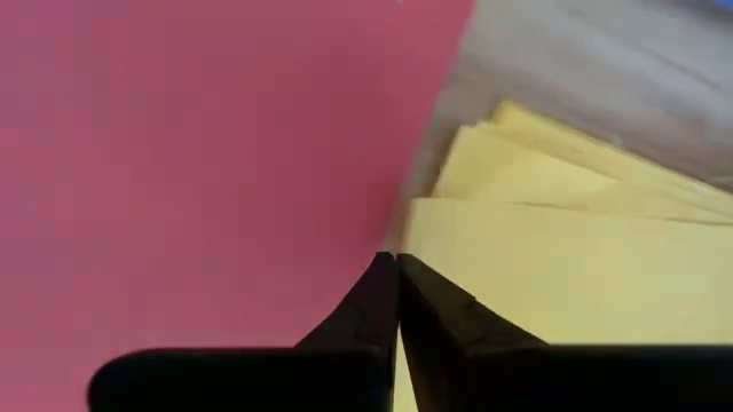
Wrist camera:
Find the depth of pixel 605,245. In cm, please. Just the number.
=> 13.1
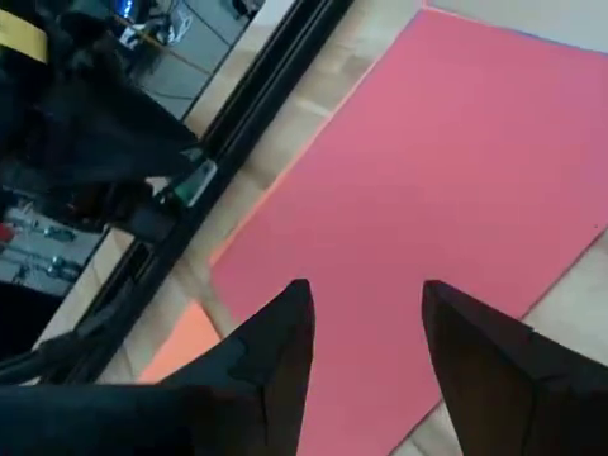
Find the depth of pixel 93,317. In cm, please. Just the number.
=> 45.2
